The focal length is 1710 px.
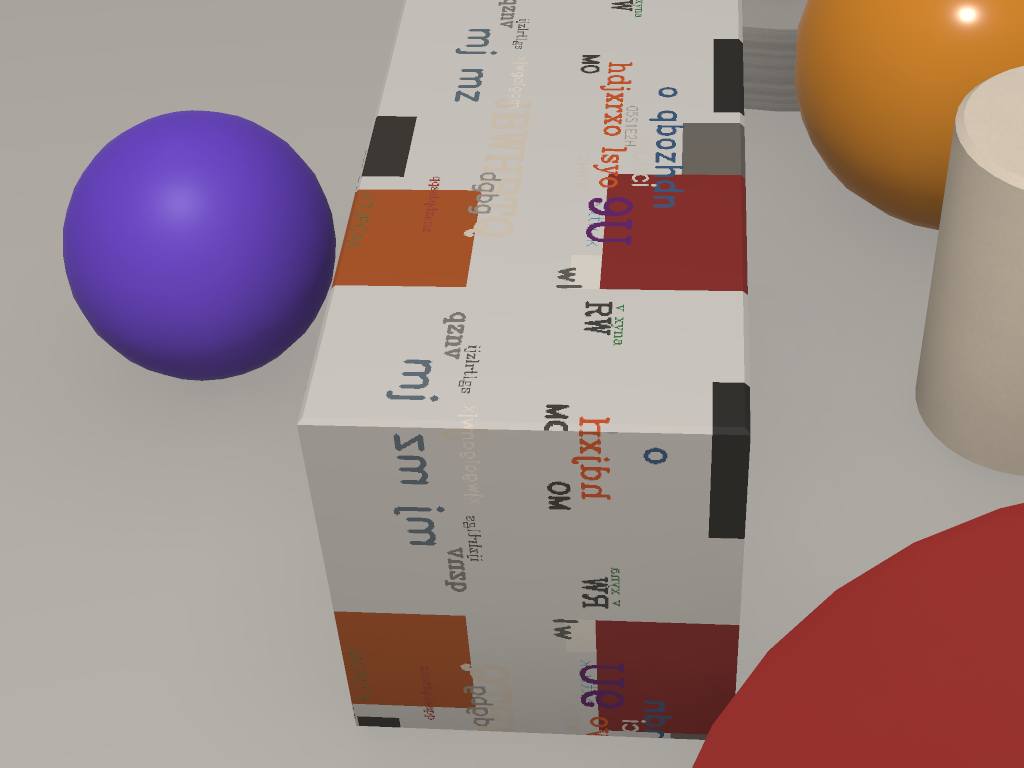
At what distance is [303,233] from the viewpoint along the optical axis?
1.138ft

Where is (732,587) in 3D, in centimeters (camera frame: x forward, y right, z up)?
(27.0, 3.5, -3.2)

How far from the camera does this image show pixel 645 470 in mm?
253

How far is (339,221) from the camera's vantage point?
0.41 meters

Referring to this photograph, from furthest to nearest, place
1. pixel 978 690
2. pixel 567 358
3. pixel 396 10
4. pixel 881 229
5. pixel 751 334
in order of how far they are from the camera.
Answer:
pixel 396 10 → pixel 881 229 → pixel 751 334 → pixel 978 690 → pixel 567 358

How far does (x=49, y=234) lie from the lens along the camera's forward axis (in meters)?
0.41

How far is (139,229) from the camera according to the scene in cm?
33.5

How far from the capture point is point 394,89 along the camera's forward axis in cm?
31.5

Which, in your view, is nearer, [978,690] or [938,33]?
[978,690]

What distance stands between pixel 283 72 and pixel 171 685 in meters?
0.20

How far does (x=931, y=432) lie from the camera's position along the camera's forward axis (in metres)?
0.35

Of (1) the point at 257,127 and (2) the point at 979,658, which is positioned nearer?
(2) the point at 979,658

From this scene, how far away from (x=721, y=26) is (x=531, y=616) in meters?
0.12

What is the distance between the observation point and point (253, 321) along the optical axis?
345 mm

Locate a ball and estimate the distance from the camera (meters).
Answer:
(199, 245), 0.335 meters

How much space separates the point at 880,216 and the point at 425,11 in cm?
12.9

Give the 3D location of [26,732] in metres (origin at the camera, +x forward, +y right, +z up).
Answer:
(0.308, -0.087, -0.063)

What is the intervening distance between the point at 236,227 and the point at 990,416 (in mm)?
152
